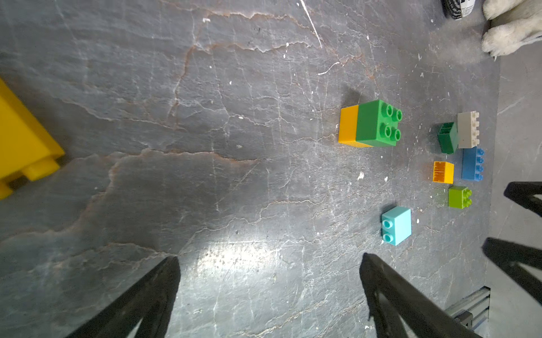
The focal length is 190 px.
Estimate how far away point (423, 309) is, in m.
0.061
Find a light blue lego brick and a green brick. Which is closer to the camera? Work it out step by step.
Light blue lego brick: at (396, 218), depth ≈ 21.9 cm
Green brick: at (379, 116), depth ≈ 15.3 cm
Depths: 15.3 < 21.9
Closer to the camera: green brick
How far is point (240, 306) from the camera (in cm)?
13.5
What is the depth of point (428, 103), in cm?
29.4
